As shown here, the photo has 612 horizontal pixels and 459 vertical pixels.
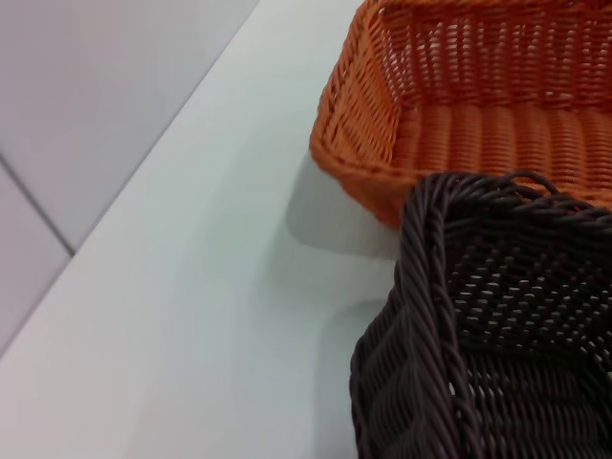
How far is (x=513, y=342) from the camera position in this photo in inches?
13.26

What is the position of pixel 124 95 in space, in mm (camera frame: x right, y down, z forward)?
(-145, -114, 488)

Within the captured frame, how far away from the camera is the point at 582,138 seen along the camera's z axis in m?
0.451

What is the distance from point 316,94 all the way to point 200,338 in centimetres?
26.1

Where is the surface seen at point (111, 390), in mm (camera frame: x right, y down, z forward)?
(-125, 105, 389)

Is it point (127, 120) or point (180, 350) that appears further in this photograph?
point (127, 120)

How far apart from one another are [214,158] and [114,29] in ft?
0.423

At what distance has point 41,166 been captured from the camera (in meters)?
0.427

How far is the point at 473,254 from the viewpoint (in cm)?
30.2

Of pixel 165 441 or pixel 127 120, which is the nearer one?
pixel 165 441

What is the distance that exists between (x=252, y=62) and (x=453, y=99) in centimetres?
21.2

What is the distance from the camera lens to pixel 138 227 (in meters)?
0.479

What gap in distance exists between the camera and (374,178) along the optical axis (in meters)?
0.350

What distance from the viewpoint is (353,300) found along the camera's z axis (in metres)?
0.397

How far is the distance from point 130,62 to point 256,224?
17.3cm

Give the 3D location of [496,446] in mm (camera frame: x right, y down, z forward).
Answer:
(104, 114, 312)

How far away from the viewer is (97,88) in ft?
1.500

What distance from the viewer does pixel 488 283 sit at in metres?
0.315

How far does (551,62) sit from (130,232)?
36.3cm

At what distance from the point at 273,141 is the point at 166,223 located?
118 millimetres
